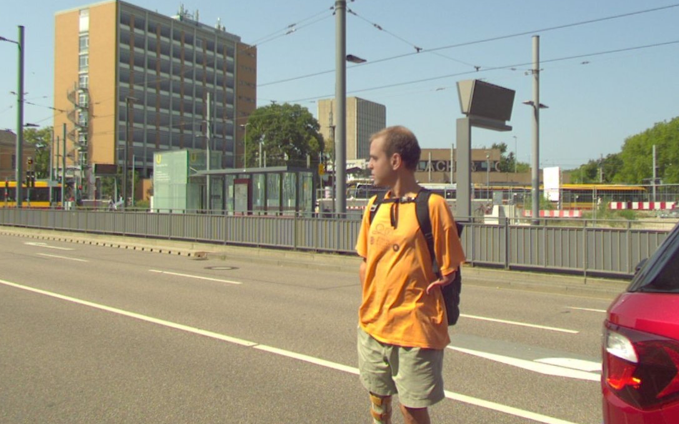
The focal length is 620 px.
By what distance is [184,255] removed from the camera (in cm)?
1745

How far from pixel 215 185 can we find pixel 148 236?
805 inches

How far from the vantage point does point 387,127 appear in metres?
2.72

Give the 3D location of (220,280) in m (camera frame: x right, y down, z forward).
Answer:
(-2.23, 1.24, 11.77)

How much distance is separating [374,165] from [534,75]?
20.9 metres

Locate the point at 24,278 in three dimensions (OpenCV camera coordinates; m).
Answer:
(-5.82, 1.18, 11.55)

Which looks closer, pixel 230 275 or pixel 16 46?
pixel 230 275

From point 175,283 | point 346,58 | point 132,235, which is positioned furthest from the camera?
point 132,235

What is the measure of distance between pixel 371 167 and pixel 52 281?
10.1 metres

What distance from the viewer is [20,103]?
28019 mm

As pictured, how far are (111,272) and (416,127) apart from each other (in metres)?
11.4

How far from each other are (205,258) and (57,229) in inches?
433

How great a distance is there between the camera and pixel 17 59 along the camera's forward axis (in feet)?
91.6

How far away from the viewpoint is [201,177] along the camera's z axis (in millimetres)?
33534

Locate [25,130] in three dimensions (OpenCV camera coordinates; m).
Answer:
(-14.37, -3.67, 28.33)

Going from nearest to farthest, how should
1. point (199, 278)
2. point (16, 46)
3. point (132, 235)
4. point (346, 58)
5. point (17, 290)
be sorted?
point (17, 290) < point (199, 278) < point (346, 58) < point (132, 235) < point (16, 46)

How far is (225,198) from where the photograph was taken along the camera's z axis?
35.0m

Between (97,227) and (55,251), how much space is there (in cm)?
344

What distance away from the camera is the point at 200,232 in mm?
17936

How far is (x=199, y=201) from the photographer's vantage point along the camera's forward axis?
3957cm

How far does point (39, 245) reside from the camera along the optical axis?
2153 centimetres

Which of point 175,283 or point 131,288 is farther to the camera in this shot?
point 175,283

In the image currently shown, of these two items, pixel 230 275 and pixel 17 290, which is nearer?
pixel 17 290
